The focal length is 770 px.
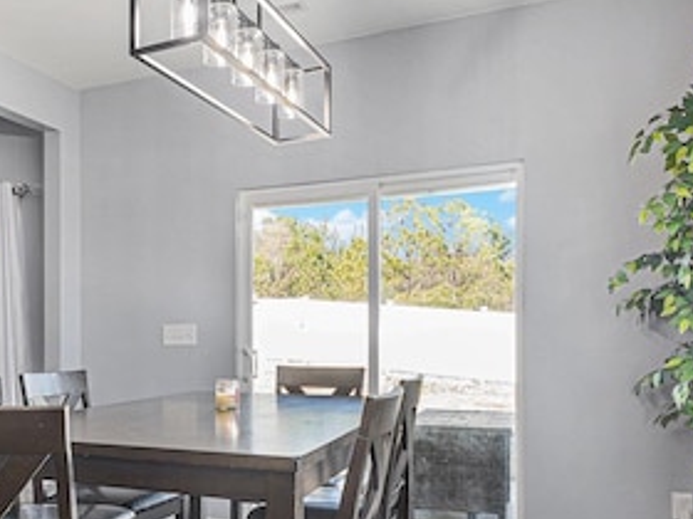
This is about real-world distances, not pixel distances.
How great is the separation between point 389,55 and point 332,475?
114 inches

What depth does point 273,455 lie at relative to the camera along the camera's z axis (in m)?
1.60

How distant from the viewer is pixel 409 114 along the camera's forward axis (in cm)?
430

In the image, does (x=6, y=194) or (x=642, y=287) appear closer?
(x=642, y=287)

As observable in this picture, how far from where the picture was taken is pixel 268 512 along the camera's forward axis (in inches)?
63.4

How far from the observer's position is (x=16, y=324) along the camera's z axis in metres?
4.69

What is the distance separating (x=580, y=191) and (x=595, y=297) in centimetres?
50

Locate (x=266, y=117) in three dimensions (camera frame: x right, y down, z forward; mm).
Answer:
(-510, -851, 4822)

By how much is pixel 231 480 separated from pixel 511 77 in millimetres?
3034

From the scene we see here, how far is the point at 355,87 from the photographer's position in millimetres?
4388

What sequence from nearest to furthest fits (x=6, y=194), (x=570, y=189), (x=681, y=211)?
(x=681, y=211) < (x=570, y=189) < (x=6, y=194)

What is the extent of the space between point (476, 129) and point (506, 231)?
525 mm

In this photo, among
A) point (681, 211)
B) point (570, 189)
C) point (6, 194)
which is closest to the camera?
point (681, 211)

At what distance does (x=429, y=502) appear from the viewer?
4164 millimetres

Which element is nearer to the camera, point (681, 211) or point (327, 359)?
point (681, 211)

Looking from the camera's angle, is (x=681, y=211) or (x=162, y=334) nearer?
(x=681, y=211)

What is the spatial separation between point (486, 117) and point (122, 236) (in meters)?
2.17

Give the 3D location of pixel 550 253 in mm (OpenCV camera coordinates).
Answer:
(927, -8, 4015)

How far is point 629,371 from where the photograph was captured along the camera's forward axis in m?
3.86

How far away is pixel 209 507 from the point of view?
174 inches

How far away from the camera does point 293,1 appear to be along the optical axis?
393 cm

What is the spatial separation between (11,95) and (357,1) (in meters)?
1.97

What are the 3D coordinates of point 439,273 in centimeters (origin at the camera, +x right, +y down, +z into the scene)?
(45, 9, 425)
